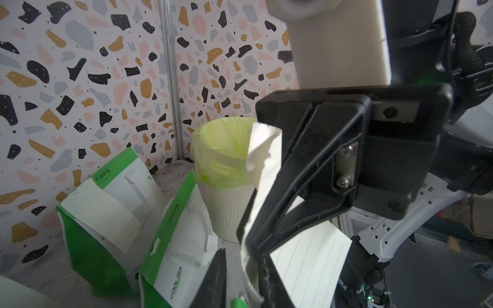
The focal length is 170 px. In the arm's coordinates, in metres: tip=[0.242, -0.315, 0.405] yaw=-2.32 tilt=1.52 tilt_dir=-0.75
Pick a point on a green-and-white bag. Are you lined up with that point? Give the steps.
Green-and-white bag: at (110, 214)
Where the gripper would land if it went straight down: (243, 258)
Offset right in the picture ≈ -0.237 m
Offset up in the picture ≈ 0.178 m
Picture right, in the arm's axes = (cos(yaw), sin(yaw)) = (cos(-2.32), sin(-2.32)) = (-0.681, -0.732)
Picture up, in the arm's axes = (-sin(yaw), cos(yaw)) = (0.732, -0.681)
Move = offset right × picture right + offset up × picture up = -0.237 × (-0.681, -0.732) + 0.178 × (0.732, -0.681) = (0.292, 0.052) m
Goal = tip + move = (0.242, -0.315) + (0.292, 0.052) = (0.534, -0.263) m
Length of the move = √(0.292² + 0.052²) = 0.297 m
Lined up (within 0.02 m)? 0.297 ≥ 0.02, so no
